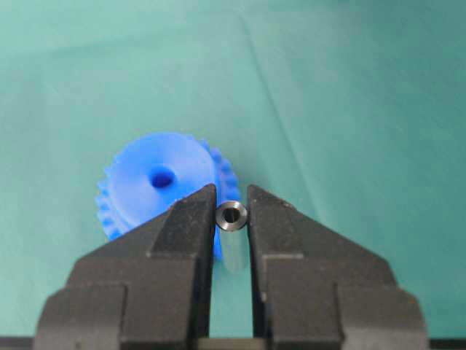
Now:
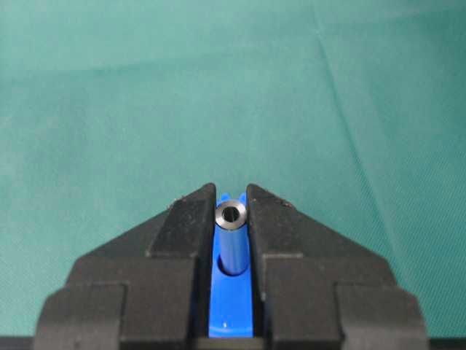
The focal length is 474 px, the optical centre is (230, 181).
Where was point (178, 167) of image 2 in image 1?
[125, 123]
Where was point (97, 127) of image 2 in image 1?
[56, 96]
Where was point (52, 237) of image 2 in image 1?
[19, 184]
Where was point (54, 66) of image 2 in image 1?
[18, 51]
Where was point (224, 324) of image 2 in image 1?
hidden
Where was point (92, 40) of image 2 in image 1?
[50, 28]
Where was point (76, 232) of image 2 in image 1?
[40, 179]
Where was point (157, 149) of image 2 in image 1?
[107, 111]
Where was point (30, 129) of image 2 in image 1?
out of view
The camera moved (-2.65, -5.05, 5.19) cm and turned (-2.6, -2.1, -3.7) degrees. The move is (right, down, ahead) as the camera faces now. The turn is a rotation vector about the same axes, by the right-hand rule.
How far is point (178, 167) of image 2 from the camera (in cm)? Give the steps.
Match in image 1: (125, 123)
Lens distortion: small
Without the rotation = (125, 123) rotated by (2.6, 2.1, 3.7) degrees = (147, 95)
Parallax in y = 95 - 167 = -72 px
Pixels from centre = 95 - 181 = -86 px
Depth = (focal length × move down - pixels from centre × move ahead) / parallax = (474 × (-5.05) - (-86) × 5.19) / (-72) = (-2393.7 - (-446.34)) / (-72) = -1947.36 / (-72) = 27.0 cm
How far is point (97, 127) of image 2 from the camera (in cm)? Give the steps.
Match in image 1: (56, 96)
Lens distortion: small
Without the rotation = (56, 96) rotated by (2.6, 2.1, 3.7) degrees = (80, 64)
Parallax in y = 64 - 127 = -63 px
Pixels from centre = 64 - 181 = -117 px
Depth = (focal length × move down - pixels from centre × move ahead) / parallax = (474 × (-5.05) - (-117) × 5.19) / (-63) = (-2393.7 - (-607.23)) / (-63) = -1786.47 / (-63) = 28.4 cm
